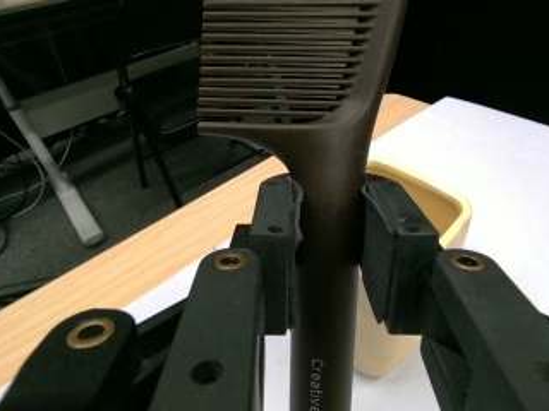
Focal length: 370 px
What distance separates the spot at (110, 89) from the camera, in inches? It's about 57.4 in away.
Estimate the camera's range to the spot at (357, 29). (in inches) 3.7 in or so.
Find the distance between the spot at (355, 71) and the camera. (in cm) 9.4 cm or so.
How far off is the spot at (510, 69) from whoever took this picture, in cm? 106.7 cm or so.
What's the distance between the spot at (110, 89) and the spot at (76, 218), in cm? My estimate is 50.0 cm.
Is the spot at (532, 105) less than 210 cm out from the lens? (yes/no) Yes.
